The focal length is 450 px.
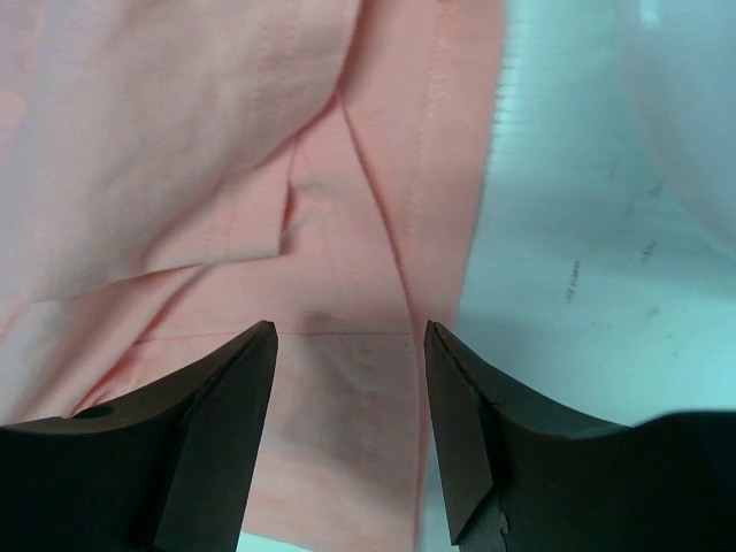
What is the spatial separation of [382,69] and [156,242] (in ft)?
0.312

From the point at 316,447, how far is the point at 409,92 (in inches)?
5.62

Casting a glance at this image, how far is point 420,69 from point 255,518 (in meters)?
0.198

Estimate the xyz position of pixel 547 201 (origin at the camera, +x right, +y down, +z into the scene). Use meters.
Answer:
(0.060, -0.027, 0.149)

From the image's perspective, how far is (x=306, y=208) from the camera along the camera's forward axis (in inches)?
6.46

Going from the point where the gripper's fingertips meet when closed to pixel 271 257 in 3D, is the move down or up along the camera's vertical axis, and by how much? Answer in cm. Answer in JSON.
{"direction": "up", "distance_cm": 2.6}

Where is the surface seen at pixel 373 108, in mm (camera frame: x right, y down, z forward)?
(2, -59, 152)

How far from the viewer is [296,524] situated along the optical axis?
0.201m

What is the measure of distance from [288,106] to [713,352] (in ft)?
0.534

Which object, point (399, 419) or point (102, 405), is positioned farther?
point (399, 419)

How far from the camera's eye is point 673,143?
0.138 metres

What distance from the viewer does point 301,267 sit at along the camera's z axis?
0.558 feet

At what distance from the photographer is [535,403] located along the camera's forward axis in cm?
8.4

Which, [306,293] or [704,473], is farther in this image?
[306,293]

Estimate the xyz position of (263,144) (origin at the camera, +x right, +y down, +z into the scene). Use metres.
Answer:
(-0.033, -0.044, 0.144)

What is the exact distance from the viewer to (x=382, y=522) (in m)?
0.192

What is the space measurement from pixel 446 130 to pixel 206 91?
0.247ft

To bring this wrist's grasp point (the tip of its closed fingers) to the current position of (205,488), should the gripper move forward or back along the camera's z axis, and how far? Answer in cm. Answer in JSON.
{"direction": "back", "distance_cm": 6.2}

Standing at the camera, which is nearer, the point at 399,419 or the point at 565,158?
the point at 565,158

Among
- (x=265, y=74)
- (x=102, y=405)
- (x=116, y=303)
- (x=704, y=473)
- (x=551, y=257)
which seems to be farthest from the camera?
(x=116, y=303)

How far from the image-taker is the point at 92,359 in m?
0.185

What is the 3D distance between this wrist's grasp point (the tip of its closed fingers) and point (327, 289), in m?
0.027

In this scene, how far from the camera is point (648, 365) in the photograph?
0.157m

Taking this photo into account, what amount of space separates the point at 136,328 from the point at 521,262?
151mm

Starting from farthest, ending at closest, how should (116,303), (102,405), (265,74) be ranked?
(116,303)
(265,74)
(102,405)

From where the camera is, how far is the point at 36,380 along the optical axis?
0.168 metres

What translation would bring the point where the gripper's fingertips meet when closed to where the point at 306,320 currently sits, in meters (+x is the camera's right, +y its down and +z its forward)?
(-0.018, -0.002, 0.025)
